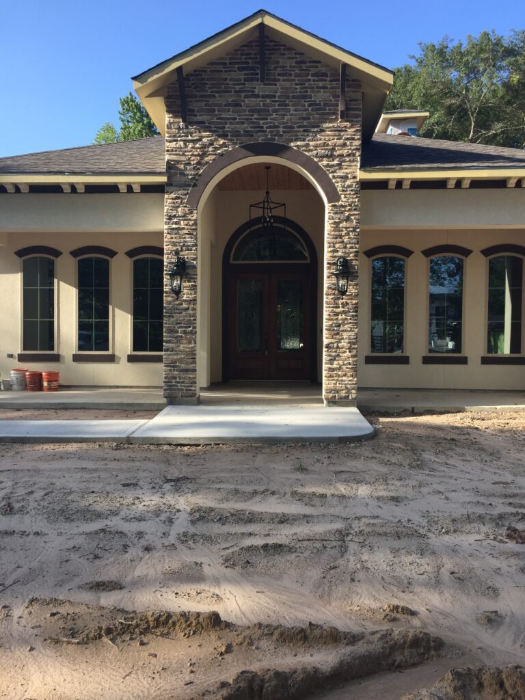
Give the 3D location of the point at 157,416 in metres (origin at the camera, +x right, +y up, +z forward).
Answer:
(-1.67, -1.06, 8.59)

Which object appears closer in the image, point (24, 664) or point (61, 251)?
point (24, 664)

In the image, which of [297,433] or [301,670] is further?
[297,433]

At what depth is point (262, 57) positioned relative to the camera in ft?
30.5

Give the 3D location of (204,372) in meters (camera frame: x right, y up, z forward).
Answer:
(-1.22, -0.48, 11.41)

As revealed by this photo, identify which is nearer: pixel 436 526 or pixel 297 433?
pixel 436 526

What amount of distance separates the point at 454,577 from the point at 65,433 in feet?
18.2

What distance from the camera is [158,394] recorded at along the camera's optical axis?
1086 cm

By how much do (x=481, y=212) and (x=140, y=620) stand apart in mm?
9169

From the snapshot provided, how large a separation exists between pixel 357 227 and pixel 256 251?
13.6ft

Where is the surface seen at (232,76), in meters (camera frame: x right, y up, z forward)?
(-0.52, 4.81, 9.50)

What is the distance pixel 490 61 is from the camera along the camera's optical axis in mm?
30297

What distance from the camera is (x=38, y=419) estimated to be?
28.6 feet

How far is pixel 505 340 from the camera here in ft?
38.9

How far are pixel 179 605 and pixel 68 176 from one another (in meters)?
8.45

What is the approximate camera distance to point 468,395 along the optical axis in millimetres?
11156

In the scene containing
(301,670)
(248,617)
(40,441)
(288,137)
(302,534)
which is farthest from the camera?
(288,137)

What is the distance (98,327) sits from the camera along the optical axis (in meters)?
12.0

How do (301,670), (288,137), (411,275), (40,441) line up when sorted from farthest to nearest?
(411,275) → (288,137) → (40,441) → (301,670)

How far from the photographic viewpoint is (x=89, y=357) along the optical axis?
12.0 meters

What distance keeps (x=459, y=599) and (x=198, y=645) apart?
5.22 feet

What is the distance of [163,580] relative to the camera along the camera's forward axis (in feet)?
11.4

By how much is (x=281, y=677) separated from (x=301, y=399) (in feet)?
25.9
